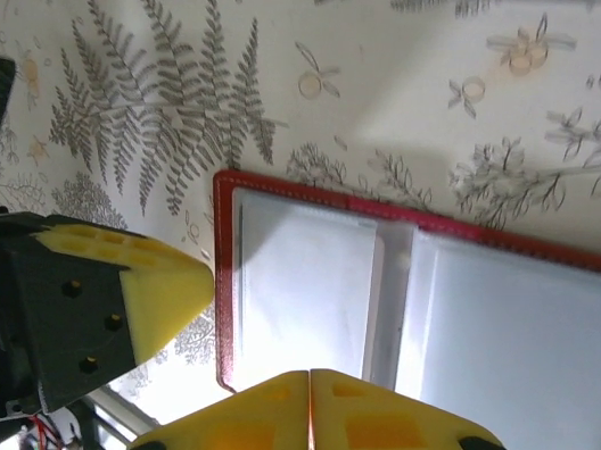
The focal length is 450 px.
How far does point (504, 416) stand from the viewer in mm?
129

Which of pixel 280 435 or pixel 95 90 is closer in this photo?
pixel 280 435

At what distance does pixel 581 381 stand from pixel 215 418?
9.8cm

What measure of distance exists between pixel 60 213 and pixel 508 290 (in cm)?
24.8

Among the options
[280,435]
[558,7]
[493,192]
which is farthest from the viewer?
[493,192]

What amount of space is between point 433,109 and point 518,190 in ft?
0.11

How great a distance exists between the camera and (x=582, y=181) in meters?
0.11

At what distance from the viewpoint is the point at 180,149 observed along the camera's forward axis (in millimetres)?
189

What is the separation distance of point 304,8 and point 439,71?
4.9 cm

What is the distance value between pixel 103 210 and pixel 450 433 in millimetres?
218

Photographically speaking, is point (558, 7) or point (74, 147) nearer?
point (558, 7)

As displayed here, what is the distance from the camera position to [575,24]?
0.10 m

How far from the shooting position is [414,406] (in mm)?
73

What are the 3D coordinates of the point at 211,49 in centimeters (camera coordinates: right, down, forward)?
(-3.3, -6.5, 16.5)

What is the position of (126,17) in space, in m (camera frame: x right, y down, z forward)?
(-0.073, -0.088, 0.186)

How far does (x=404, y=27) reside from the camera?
0.404 feet

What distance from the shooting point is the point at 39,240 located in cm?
15.0

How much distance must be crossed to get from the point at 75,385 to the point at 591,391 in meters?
0.16

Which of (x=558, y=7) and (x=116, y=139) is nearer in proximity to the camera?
(x=558, y=7)

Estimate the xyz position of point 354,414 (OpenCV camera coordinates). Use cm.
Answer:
(0.9, 3.0, 7.1)

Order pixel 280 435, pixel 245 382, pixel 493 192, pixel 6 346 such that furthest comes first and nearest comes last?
pixel 245 382 > pixel 6 346 > pixel 493 192 > pixel 280 435

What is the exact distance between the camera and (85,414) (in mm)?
323

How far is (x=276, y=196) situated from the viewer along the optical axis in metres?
0.16
